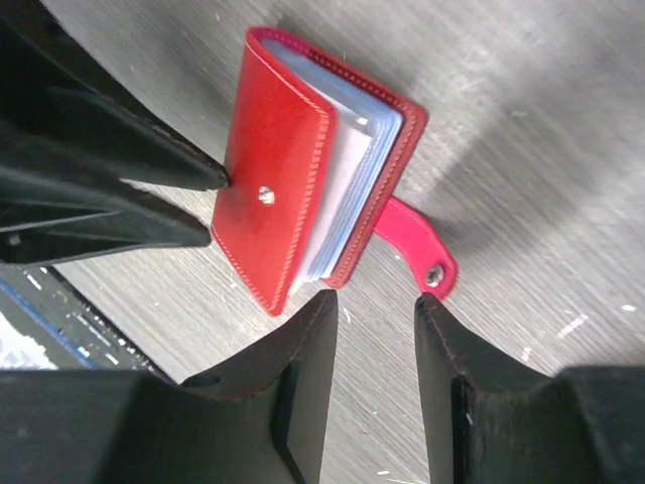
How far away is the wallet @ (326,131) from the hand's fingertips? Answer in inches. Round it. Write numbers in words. two inches
